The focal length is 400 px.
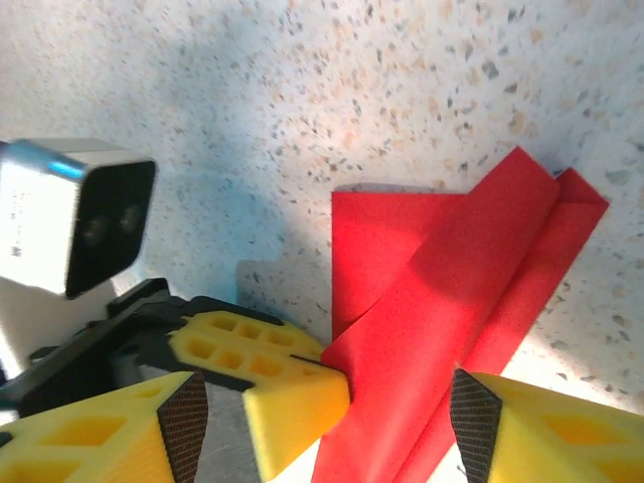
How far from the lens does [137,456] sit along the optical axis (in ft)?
0.203

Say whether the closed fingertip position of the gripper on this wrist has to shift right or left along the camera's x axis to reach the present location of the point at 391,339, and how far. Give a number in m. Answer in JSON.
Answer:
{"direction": "right", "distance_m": 0.021}

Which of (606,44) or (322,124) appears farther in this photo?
(322,124)

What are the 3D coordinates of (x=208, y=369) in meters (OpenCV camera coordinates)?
(-0.036, 0.039, 0.123)

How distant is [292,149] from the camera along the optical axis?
153 millimetres

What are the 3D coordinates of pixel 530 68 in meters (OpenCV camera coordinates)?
(0.051, -0.043, 0.095)

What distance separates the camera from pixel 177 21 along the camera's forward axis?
19.3 centimetres

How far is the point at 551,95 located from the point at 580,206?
2.7 centimetres

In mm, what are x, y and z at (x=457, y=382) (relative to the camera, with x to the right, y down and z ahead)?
(31, 31, 90)

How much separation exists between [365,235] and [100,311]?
0.370 ft

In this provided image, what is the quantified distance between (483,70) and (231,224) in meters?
0.126

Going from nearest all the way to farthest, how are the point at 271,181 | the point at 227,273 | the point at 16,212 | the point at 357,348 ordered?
the point at 16,212, the point at 357,348, the point at 271,181, the point at 227,273

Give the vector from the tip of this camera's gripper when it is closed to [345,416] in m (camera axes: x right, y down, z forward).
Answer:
(0.007, 0.028, 0.051)

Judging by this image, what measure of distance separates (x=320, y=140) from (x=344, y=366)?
0.269 feet

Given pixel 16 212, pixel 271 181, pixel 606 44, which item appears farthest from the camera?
pixel 271 181

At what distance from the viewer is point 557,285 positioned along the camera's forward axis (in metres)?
0.097

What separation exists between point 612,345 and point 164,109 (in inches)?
8.66

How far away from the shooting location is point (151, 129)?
0.743 ft

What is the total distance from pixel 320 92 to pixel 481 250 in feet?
0.261

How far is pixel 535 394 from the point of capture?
2.95 inches

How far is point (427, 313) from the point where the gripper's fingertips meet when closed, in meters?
0.040

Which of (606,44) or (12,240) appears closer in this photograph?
(606,44)

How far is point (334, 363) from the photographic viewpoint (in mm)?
142

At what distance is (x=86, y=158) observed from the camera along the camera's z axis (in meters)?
0.112

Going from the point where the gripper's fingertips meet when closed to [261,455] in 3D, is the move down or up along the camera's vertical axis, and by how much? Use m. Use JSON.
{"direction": "down", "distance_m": 0.030}

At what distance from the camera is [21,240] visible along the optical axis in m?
0.113

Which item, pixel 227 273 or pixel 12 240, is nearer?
pixel 12 240
